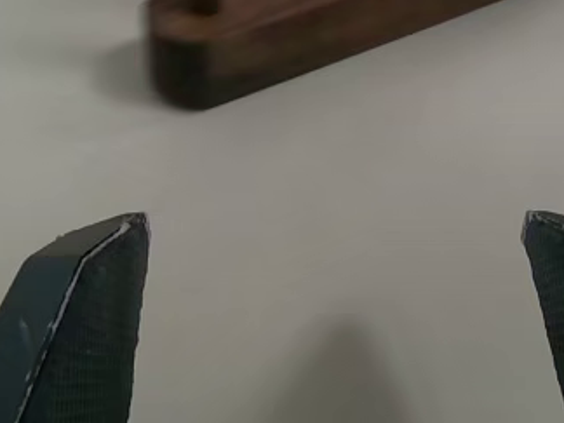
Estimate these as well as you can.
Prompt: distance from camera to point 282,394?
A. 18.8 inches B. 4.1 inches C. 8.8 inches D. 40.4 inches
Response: B. 4.1 inches

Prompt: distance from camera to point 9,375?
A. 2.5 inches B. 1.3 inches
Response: A. 2.5 inches

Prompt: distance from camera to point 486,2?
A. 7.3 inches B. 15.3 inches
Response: A. 7.3 inches

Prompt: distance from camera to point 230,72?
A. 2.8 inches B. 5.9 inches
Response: B. 5.9 inches

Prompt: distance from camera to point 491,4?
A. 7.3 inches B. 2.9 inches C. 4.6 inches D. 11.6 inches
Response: A. 7.3 inches

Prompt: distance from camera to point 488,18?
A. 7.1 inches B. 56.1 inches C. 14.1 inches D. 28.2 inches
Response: A. 7.1 inches

